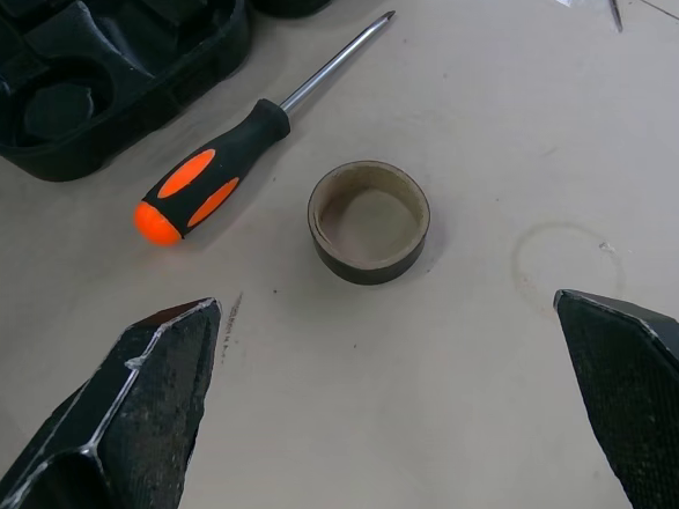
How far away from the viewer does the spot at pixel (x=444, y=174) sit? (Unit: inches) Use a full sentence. The spot at pixel (x=444, y=174) is at a depth of 8.3in.
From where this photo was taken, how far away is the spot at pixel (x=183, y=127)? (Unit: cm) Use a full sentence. The range from the camera to the spot at pixel (x=183, y=127) is 23.0cm.
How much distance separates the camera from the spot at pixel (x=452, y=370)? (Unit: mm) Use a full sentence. Relative to the camera, the spot at pixel (x=452, y=370) sits at a depth of 177mm.
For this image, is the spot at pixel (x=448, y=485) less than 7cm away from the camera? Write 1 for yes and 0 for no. 0
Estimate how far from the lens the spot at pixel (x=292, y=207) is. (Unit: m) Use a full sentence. The z-distance from the camera to the spot at pixel (x=292, y=207) is 0.210m.
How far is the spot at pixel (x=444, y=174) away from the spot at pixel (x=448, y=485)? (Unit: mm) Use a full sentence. The Euclidean distance from the spot at pixel (x=444, y=174) to the spot at pixel (x=448, y=485) measures 130mm.
